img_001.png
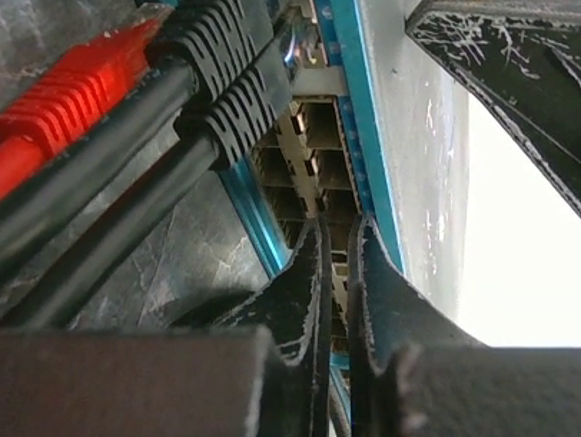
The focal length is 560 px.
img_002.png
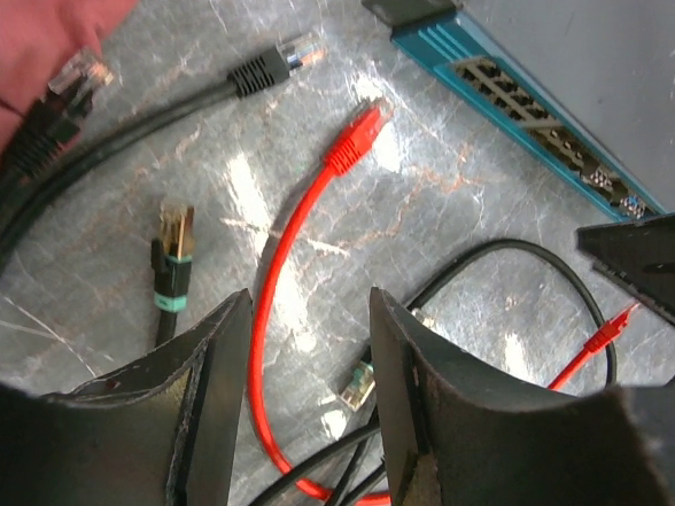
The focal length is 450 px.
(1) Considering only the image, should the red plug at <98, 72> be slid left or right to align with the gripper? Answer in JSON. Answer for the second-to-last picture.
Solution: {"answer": "right"}
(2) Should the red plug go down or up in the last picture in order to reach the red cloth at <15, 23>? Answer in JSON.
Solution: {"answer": "up"}
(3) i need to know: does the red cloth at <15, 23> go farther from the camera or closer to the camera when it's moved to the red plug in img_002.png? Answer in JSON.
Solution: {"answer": "farther"}
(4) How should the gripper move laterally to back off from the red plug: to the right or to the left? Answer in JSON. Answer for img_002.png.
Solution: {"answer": "left"}
